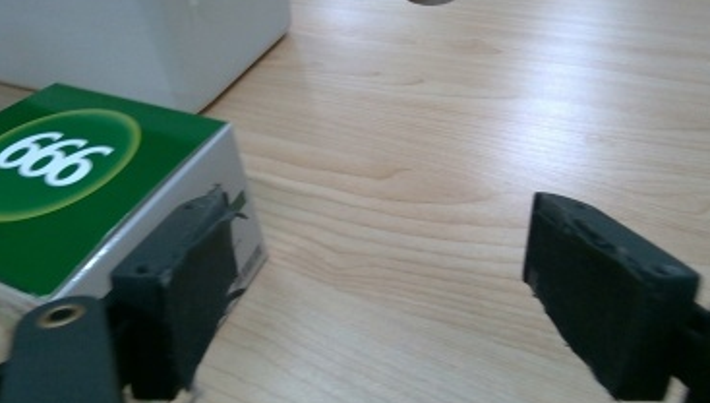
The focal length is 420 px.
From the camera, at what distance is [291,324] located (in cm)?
17.0

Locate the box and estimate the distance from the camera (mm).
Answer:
(60,196), 116 mm

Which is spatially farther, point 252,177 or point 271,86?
point 271,86

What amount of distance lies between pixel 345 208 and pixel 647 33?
308 millimetres

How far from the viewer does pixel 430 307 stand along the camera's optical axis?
174mm

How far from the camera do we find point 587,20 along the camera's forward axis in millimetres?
365

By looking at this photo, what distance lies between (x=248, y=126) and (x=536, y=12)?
0.285 metres

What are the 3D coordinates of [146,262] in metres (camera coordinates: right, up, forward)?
(-0.035, -0.010, 0.069)

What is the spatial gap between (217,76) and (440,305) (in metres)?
0.208

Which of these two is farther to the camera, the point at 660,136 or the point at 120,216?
the point at 660,136

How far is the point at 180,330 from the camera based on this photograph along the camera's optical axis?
7.0 cm

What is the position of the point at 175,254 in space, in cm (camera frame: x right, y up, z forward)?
(-3.1, -0.9, 7.1)

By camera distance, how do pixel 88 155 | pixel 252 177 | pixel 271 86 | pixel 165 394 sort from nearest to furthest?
pixel 165 394 → pixel 88 155 → pixel 252 177 → pixel 271 86

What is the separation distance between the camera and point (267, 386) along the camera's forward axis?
15.3 centimetres

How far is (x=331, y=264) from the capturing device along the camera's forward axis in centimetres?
19.0

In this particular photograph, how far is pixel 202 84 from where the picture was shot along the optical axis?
0.267 meters

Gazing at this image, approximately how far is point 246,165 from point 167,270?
0.179 meters

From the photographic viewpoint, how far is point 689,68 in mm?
303
